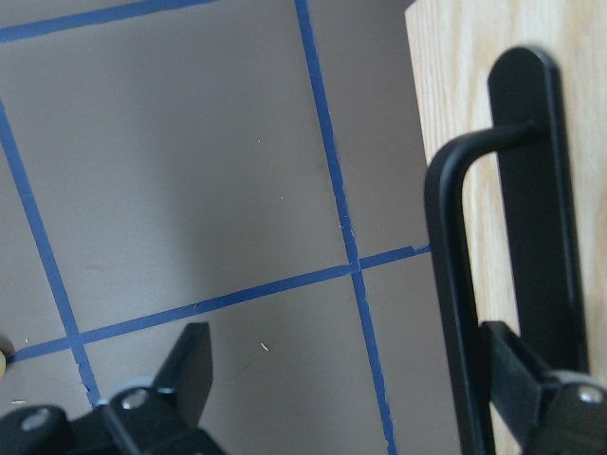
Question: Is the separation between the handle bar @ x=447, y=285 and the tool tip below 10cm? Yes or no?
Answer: yes

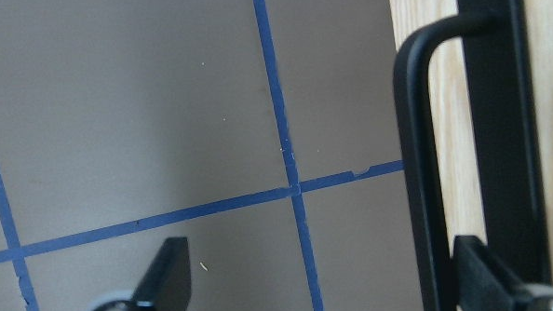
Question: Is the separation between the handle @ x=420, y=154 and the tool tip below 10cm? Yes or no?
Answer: yes

